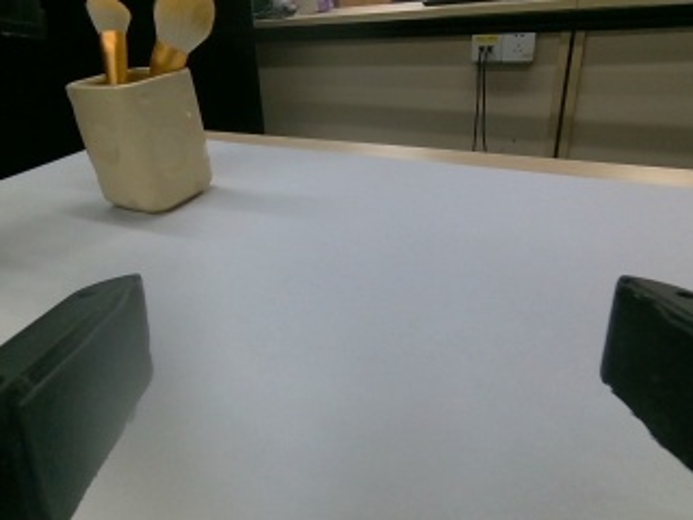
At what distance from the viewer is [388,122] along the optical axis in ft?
5.266

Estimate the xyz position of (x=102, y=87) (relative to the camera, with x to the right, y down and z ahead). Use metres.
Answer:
(-0.184, -0.130, 0.347)

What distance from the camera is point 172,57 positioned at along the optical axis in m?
0.379

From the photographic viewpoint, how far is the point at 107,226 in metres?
0.389

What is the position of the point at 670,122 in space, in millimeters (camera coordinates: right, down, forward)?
(872, -371, 1286)

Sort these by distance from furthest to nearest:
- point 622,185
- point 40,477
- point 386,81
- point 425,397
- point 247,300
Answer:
point 386,81, point 622,185, point 247,300, point 425,397, point 40,477

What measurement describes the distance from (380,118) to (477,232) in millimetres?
1365

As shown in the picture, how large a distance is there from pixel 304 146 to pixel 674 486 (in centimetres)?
52.0

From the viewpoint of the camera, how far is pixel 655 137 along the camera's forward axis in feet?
4.321

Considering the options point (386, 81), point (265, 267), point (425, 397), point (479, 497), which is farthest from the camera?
point (386, 81)

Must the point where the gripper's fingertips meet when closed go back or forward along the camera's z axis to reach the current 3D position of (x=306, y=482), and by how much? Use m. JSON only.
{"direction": "forward", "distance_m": 0.063}

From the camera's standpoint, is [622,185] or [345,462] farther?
[622,185]

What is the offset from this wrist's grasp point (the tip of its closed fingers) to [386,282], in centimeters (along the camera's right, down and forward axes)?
(1.8, 0.7, 17.3)

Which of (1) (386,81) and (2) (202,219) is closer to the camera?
(2) (202,219)

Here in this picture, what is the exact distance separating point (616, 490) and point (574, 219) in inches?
8.35

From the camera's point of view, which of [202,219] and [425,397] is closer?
[425,397]

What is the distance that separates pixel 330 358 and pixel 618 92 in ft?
4.600

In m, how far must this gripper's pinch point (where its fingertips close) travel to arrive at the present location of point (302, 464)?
0.103

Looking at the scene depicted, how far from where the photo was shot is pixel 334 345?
9.44 inches

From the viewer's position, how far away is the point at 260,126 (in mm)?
1532

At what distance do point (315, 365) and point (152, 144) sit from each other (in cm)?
24.8

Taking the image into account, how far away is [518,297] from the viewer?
262mm

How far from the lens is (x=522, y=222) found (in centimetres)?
33.8

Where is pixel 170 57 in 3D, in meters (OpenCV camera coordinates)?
(-0.144, -0.165, 0.378)

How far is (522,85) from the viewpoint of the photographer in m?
1.381

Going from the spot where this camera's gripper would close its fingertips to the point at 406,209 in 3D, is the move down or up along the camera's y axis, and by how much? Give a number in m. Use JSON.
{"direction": "up", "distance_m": 0.046}

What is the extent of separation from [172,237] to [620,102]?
1.368 meters
